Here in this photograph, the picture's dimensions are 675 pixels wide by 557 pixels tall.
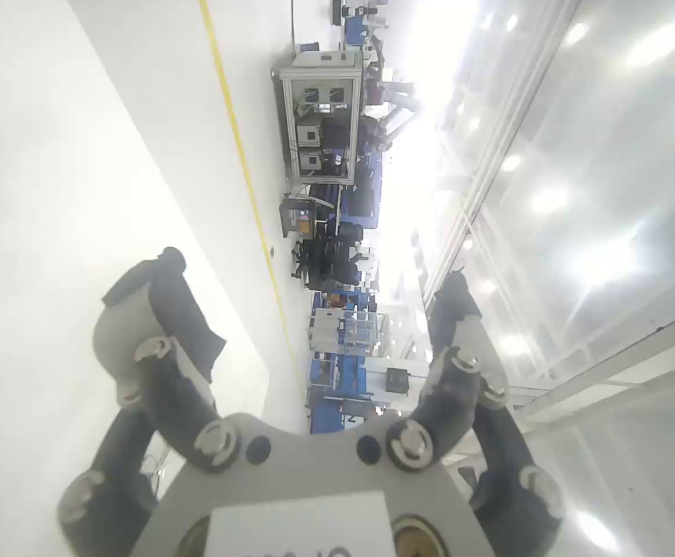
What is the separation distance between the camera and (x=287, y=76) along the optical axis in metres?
2.538

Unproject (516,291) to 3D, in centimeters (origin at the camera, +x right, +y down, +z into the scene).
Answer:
(334.7, 22.4, 510.9)

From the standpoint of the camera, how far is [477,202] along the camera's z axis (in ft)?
19.319

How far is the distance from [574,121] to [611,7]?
1409 mm

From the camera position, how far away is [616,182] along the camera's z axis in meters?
3.564

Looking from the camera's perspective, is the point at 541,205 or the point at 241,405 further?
the point at 541,205

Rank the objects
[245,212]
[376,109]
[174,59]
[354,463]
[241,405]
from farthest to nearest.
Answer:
[376,109]
[245,212]
[174,59]
[241,405]
[354,463]

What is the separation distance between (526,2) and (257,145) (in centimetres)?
570.8

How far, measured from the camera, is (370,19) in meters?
4.295

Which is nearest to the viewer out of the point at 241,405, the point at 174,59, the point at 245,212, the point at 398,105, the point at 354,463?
the point at 354,463

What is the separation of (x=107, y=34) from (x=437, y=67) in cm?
618.0

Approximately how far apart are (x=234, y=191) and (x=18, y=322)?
195.1 centimetres

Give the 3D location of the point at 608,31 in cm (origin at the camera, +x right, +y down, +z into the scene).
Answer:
(372.5, -342.9, 365.9)

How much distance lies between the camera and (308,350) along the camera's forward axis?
6.220 metres

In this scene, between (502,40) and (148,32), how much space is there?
6491mm

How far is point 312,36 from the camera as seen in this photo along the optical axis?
372.7 centimetres

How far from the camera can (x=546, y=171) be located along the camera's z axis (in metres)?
4.479

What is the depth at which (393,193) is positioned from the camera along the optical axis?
5.893 m

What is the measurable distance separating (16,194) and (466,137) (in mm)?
7113

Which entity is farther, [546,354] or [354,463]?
[546,354]

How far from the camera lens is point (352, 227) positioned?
13.395 ft

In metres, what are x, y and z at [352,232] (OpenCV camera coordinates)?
(0.228, -0.754, 4.104)

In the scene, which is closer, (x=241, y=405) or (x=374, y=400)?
(x=241, y=405)
